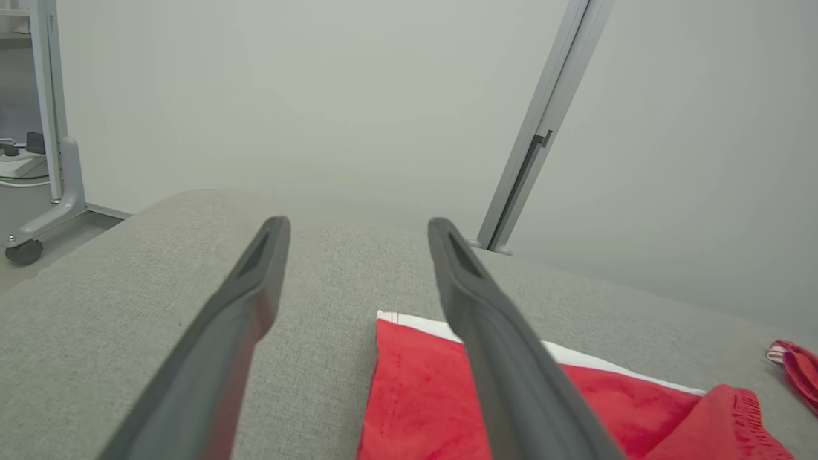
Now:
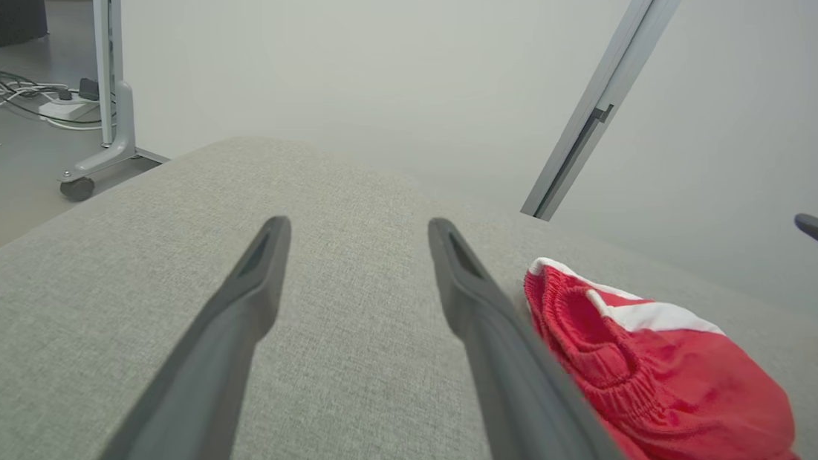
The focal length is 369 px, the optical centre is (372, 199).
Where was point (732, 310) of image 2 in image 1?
[676, 331]
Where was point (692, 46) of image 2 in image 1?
[618, 71]
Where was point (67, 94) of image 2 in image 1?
[14, 150]
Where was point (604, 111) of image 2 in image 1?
[544, 136]
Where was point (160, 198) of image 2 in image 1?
[88, 283]
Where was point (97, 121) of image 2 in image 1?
[45, 176]
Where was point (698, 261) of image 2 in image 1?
[650, 270]
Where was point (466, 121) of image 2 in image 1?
[417, 155]
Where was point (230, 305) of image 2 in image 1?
on the gripper
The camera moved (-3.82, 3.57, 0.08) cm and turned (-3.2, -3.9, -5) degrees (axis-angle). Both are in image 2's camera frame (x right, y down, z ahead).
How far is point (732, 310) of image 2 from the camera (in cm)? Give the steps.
Match in image 1: (676, 331)
Lens distortion: too large to triangulate
Estimated depth ≈ 39.0 cm
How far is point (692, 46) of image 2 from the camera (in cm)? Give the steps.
Match in image 1: (618, 71)
Lens distortion: too large to triangulate
Estimated depth ≈ 60.1 cm
